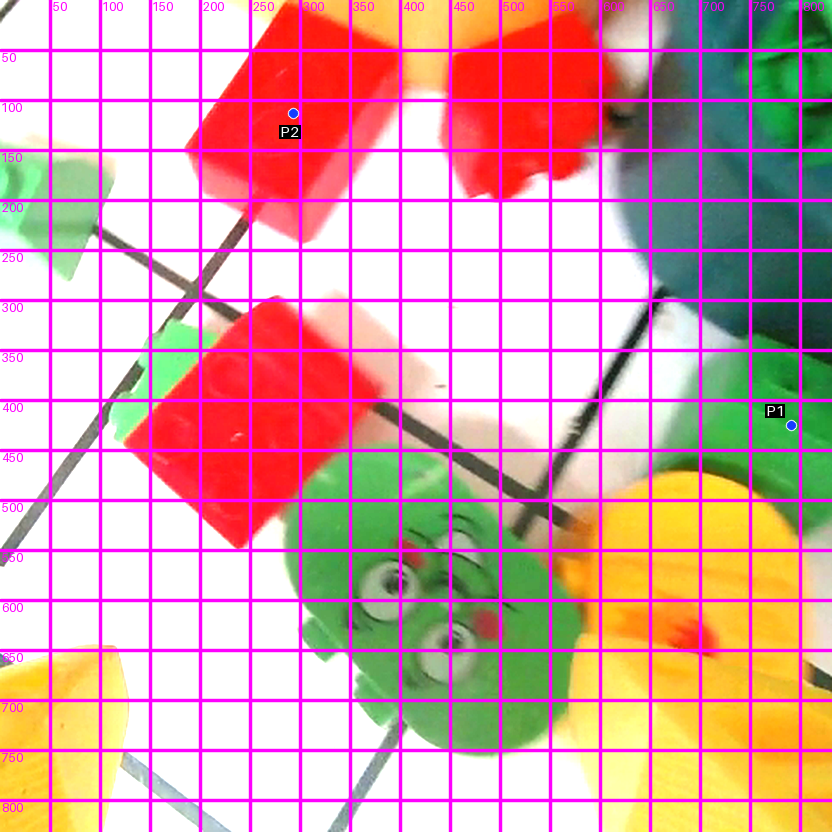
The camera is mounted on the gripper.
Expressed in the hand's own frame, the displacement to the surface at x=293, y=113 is 1.1 cm to the left, 6.6 cm up and 10.9 cm forward.
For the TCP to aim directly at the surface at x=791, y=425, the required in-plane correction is 8.8 cm to the right and 1.3 cm up.
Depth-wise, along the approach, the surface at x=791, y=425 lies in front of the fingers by 5.1 cm.
